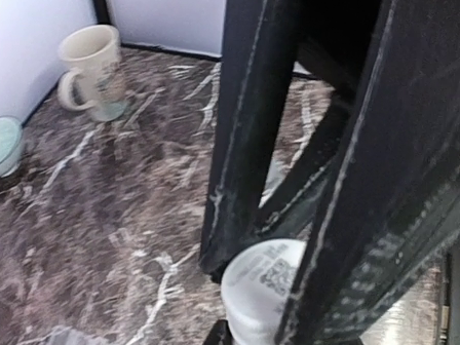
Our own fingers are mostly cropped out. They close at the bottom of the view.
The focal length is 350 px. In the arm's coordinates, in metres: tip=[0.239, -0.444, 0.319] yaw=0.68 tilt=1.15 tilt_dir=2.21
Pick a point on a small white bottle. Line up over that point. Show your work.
Small white bottle: pixel (256, 284)
Spot straight below the gripper: (282, 332)
Gap right in the image: about -0.008 m
Gap up in the image: about 0.005 m
Image right, in the arm's axes = (cos(yaw), sin(yaw)) = (cos(0.68), sin(0.68)) = (0.778, 0.629)
Image up, in the arm's axes = (-sin(yaw), cos(yaw)) = (-0.629, 0.778)
Move = gap right * image right + gap up * image up = -0.008 * (0.778, 0.629) + 0.005 * (-0.629, 0.778) = (-0.009, -0.001) m
New position = tip + move = (0.239, -0.444) + (-0.009, -0.001) = (0.230, -0.445) m
Length of the move = sqrt((-0.009)^2 + (-0.001)^2) = 0.009 m
Lined up before moving (within 0.02 m)? 0.009 < 0.02, so yes
